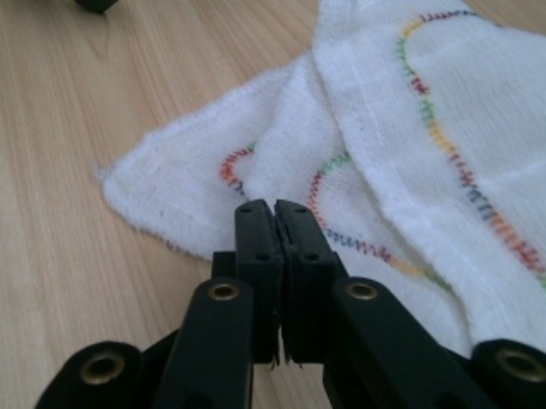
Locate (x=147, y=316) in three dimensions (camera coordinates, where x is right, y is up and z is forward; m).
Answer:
(-0.038, -0.034, 0.108)

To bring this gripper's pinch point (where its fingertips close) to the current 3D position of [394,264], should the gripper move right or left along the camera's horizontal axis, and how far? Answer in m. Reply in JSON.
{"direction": "right", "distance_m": 0.038}

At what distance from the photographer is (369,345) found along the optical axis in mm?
56

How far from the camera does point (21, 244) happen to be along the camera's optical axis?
0.109 metres

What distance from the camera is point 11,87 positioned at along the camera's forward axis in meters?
0.135

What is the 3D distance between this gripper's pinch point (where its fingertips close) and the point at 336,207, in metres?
0.026

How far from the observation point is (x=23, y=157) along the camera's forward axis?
123 millimetres

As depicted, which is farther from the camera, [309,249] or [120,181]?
[120,181]

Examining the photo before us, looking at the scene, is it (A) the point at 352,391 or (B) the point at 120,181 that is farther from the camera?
(B) the point at 120,181

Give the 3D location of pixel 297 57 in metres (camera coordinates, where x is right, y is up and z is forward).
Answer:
(0.011, 0.068, 0.173)

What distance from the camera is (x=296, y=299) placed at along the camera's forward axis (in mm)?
73

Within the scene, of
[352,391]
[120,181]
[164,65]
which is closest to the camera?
[352,391]

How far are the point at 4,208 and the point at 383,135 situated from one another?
13.7 centimetres

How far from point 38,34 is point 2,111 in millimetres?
44

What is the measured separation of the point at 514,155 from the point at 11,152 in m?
0.177

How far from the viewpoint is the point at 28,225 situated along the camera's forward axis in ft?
0.369

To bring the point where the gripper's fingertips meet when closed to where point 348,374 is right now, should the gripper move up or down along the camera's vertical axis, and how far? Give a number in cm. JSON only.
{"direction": "down", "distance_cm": 2.3}

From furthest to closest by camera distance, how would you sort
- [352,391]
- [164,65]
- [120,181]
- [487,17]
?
[487,17] → [164,65] → [120,181] → [352,391]

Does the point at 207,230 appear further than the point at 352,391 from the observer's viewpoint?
Yes

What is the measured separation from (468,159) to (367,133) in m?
0.036

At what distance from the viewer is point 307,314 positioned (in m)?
0.074

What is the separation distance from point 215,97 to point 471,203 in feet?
0.339

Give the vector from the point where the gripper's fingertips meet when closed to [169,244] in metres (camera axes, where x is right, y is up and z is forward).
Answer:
(-0.033, -0.007, 0.007)

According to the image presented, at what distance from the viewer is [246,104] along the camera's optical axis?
153 mm

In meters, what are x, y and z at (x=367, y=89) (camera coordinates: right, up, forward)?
(0.040, 0.049, 0.162)

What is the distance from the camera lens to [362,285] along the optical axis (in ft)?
0.232
